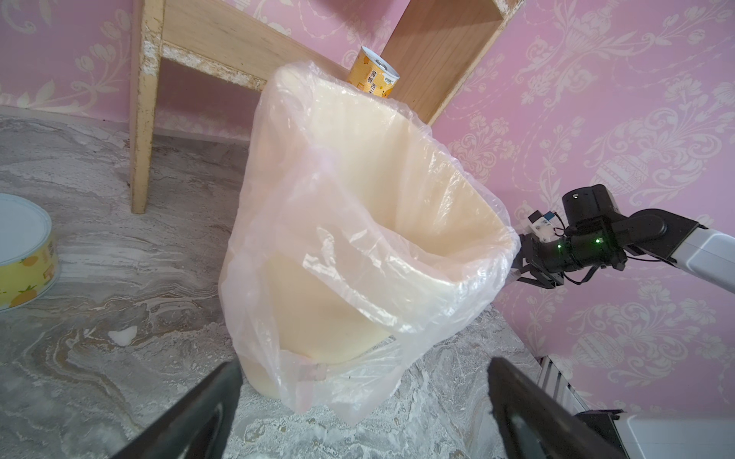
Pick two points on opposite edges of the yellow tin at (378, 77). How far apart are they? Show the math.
Real span ≈ 6.9 cm
Edges: (354, 63), (393, 86)
Span in the image = sqrt((393 - 354)^2 + (86 - 63)^2) = 45 px
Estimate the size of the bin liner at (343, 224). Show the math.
Real span ≈ 27.2 cm
Edges: (230, 335), (433, 138)
Span in the image = sqrt((433 - 230)^2 + (335 - 138)^2) = 283 px
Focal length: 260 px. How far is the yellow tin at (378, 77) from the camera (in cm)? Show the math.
Depth = focal length * real span / span in the image = 260 * 6.9 / 45 = 39.9 cm
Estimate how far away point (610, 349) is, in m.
0.615
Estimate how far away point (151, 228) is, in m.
0.334
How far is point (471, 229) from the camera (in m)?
0.282
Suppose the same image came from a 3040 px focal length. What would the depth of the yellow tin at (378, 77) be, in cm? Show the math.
Depth = focal length * real span / span in the image = 3040 * 6.9 / 45 = 466.1 cm
